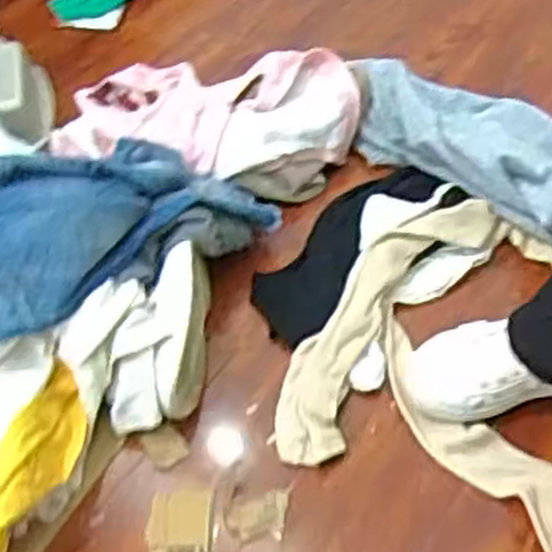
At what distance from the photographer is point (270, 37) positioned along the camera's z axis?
1.384 m

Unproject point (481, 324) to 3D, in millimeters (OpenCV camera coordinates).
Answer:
(221, 50, 956)

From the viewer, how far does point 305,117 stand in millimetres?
1170

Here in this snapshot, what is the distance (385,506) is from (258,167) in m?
0.463

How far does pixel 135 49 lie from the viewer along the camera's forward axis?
140.2 cm

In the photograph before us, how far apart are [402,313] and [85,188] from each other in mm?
404

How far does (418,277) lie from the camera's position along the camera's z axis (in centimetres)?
108.0

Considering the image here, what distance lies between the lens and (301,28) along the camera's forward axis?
140.1 centimetres

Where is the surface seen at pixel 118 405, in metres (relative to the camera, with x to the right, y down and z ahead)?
(-0.172, 0.140, 0.952)

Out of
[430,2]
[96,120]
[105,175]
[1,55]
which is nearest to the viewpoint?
[105,175]

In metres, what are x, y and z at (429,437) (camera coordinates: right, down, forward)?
(0.164, 0.172, 0.960)

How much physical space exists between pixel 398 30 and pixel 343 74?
0.789 ft

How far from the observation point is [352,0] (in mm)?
1445

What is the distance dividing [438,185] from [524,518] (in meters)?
0.429

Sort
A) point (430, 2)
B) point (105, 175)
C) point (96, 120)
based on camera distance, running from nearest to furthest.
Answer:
1. point (105, 175)
2. point (96, 120)
3. point (430, 2)

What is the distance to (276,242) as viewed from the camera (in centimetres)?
115.6

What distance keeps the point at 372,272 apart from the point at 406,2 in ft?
1.999

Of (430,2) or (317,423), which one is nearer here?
(317,423)

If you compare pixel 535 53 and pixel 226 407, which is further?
pixel 535 53

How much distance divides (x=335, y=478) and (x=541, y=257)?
384 millimetres

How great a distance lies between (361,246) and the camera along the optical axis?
3.495 feet

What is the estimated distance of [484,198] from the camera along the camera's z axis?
3.611 feet

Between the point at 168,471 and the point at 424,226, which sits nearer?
the point at 168,471
